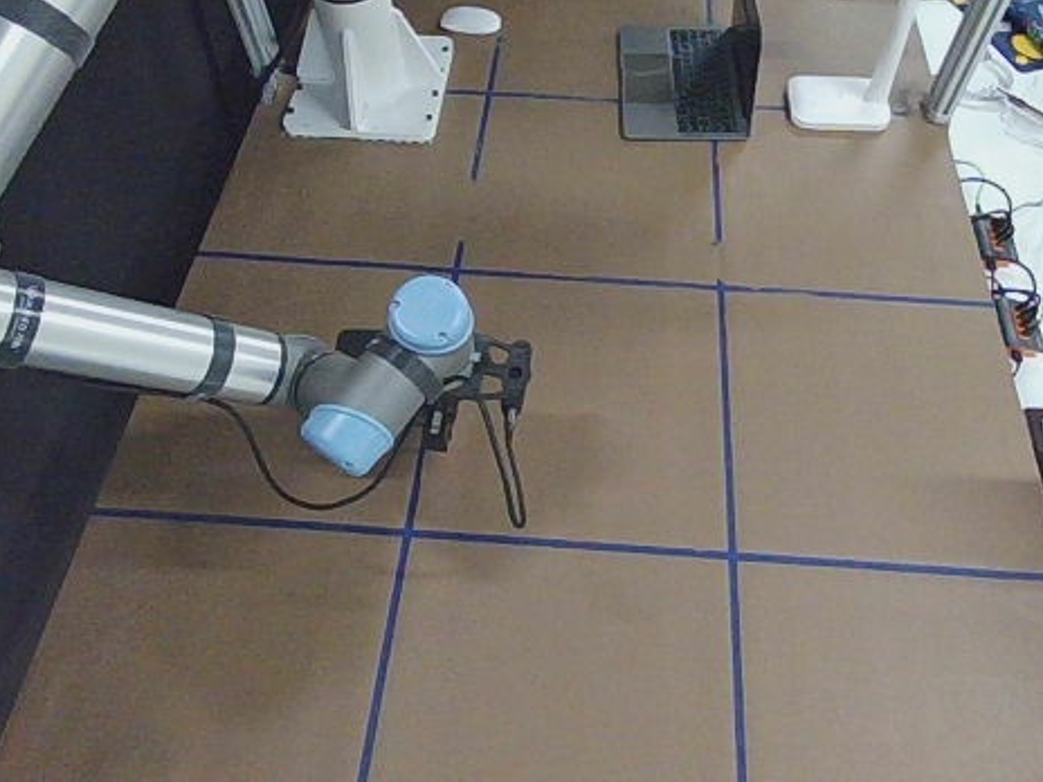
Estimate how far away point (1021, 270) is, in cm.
137.2
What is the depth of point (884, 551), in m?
1.01
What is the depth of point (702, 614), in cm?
96.8
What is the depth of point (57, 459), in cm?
112.4
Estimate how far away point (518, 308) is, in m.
1.22
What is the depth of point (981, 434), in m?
1.10
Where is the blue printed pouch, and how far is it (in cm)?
(1039, 23), 171.9 cm
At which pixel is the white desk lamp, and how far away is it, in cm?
(864, 102), 144.0 cm
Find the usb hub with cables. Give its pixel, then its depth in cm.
(994, 228), 139.0 cm
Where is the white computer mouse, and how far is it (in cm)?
(457, 19), 157.8 cm
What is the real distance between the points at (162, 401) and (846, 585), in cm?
91.2
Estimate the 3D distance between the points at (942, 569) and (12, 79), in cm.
104.0
